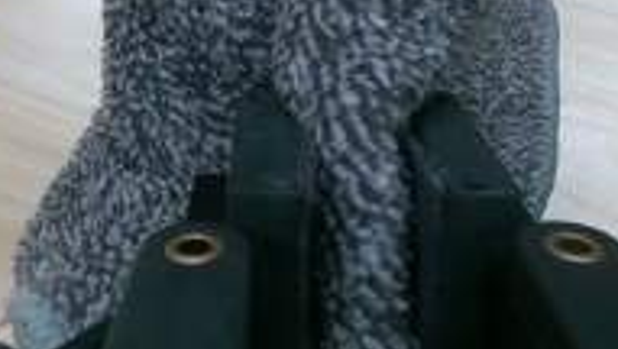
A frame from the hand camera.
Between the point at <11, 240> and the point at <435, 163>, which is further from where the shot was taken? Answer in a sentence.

When the point at <435, 163> and the point at <11, 240> are compared by camera distance, the farther is the point at <11, 240>.

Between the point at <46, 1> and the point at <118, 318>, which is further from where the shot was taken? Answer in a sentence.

When the point at <118, 318> and the point at <46, 1> are compared by camera distance, the farther is the point at <46, 1>.

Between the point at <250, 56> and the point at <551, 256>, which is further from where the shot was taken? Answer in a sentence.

When the point at <551, 256> and the point at <250, 56> are compared by camera distance, the farther is the point at <250, 56>.

